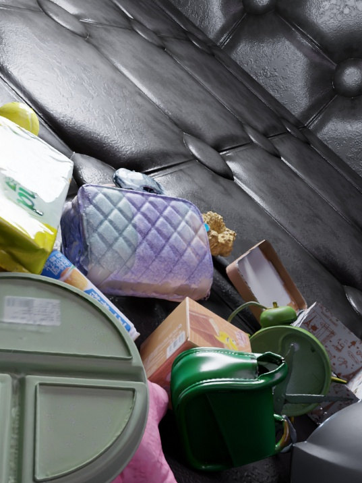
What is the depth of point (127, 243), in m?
0.746
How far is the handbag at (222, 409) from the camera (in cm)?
63.4
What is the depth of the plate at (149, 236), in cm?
92.0
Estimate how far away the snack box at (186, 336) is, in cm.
69.8
